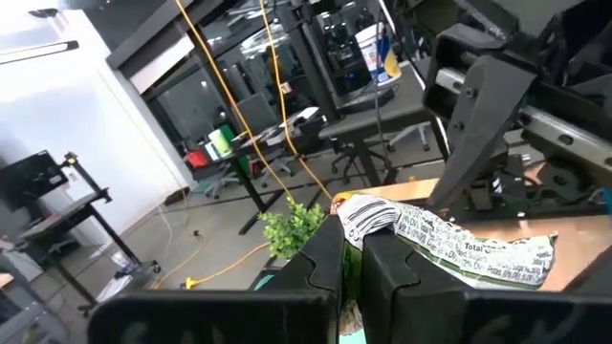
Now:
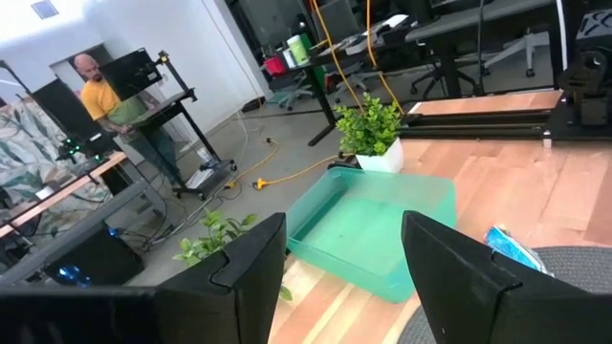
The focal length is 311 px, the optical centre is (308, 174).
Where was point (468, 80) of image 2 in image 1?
[378, 157]
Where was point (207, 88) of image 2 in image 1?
[124, 185]
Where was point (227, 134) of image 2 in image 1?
[148, 231]
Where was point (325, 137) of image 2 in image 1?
[256, 223]
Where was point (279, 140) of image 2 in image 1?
[207, 232]
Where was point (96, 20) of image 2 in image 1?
out of view
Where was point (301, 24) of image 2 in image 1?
[222, 114]
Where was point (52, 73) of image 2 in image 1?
out of view
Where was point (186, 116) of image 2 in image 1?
[98, 218]
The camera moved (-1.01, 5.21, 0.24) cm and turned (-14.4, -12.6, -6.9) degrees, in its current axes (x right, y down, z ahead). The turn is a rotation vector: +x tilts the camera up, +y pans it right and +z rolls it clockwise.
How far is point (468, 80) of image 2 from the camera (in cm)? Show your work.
In image 1: (378, 157)
Lens distortion: small
Corrected for the turn = (378, 157) rotated by (14.4, 12.6, 6.9) degrees = (467, 85)
Parallax in y = 85 - 80 = 5 px, too small to triangulate
Estimated depth ≈ 266.0 cm
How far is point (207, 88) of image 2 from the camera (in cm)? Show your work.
In image 1: (124, 185)
Lens distortion: small
Corrected for the turn = (124, 185) rotated by (14.4, 12.6, 6.9) degrees = (208, 91)
Parallax in y = 91 - 88 = 3 px, too small to triangulate
Estimated depth ≈ 485.5 cm
